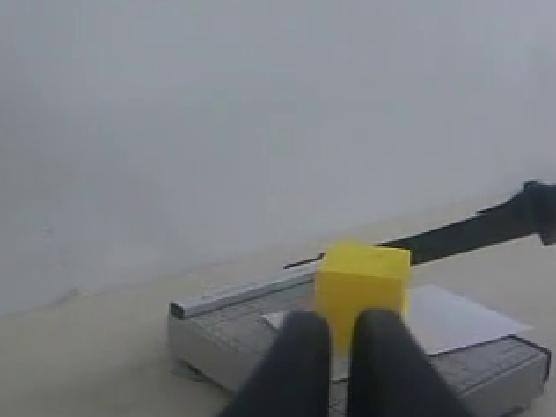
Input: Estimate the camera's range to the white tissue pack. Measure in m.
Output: Not in view
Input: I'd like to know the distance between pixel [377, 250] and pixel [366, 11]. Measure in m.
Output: 0.346
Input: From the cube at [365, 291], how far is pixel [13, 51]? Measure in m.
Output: 0.332
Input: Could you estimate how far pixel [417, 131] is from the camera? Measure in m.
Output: 0.985
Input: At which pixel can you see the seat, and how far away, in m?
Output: No seat in this image
